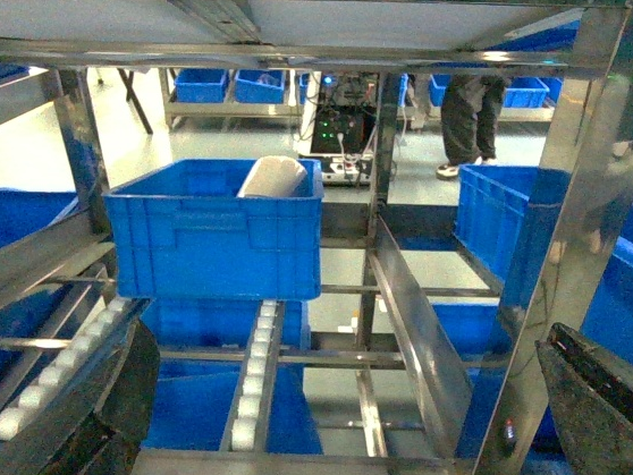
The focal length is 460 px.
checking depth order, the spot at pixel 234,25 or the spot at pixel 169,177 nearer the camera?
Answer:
The spot at pixel 234,25.
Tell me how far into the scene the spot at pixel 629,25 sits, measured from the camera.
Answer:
20.3 centimeters.
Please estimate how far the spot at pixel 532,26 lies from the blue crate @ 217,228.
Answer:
46.9 centimeters.
